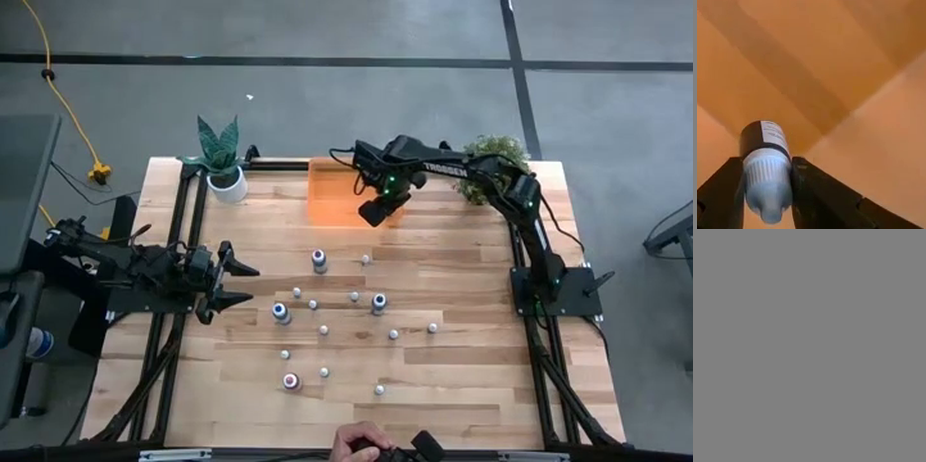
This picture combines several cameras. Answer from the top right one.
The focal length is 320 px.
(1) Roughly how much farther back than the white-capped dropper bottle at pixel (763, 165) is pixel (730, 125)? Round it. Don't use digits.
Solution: Two inches
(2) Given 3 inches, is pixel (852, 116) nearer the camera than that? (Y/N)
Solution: N
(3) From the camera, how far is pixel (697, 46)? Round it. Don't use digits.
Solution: Five inches
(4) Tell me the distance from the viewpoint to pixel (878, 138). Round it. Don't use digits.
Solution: Seven inches
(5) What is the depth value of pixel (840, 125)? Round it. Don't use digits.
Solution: Six inches
